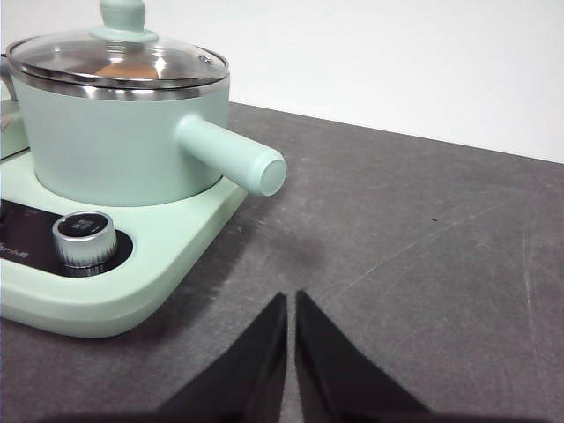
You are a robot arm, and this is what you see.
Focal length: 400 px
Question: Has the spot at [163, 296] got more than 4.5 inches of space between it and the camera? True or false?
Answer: True.

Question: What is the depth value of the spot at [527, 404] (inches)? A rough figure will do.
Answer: 10 inches.

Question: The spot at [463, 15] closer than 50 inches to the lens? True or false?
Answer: True.

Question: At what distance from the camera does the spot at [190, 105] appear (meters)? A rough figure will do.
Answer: 0.28 meters.

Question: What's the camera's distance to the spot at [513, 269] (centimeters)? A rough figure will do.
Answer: 39 centimeters.

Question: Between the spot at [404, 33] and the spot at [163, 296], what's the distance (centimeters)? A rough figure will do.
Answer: 57 centimeters.

